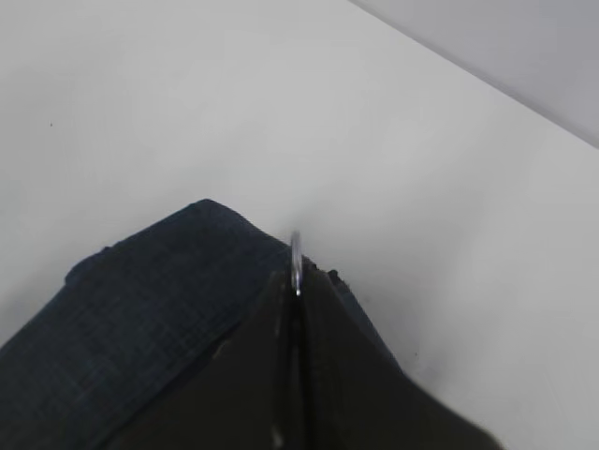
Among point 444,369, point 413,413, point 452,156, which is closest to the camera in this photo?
point 413,413

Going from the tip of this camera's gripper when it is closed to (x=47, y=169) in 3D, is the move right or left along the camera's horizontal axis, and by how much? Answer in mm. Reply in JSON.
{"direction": "left", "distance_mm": 208}

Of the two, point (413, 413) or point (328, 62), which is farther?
point (328, 62)

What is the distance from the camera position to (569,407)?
1.050ft

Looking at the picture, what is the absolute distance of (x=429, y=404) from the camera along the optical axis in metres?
0.066

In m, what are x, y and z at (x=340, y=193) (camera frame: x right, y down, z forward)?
(0.033, -0.012, 0.389)

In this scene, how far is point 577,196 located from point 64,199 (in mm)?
427

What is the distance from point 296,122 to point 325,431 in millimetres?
374

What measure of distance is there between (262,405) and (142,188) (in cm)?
34.0

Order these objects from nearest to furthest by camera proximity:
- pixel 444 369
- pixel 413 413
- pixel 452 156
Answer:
pixel 413 413 < pixel 444 369 < pixel 452 156

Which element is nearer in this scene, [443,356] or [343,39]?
[443,356]

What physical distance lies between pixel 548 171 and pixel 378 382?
399 mm

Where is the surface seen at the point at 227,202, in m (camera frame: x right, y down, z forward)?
(-0.061, -0.005, 0.379)

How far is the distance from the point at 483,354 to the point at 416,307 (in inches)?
2.18

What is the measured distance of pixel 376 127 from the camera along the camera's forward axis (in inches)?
16.57

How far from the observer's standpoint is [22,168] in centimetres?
37.8

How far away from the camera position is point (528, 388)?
12.79 inches

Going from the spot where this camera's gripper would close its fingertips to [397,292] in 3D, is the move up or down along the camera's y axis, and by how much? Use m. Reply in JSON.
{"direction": "down", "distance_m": 0.039}

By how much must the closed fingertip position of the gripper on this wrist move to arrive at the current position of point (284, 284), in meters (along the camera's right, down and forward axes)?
(-0.003, -0.008, -0.014)

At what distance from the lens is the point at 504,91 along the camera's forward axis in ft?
1.467

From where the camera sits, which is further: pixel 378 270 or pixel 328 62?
pixel 328 62

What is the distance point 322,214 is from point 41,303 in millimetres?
219

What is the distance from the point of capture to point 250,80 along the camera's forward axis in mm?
435

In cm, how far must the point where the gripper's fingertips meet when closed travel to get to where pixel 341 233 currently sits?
25.4

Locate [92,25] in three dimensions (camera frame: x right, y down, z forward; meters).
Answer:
(-0.203, -0.177, 0.449)

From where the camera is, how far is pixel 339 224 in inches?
14.82

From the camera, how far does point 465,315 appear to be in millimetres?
347
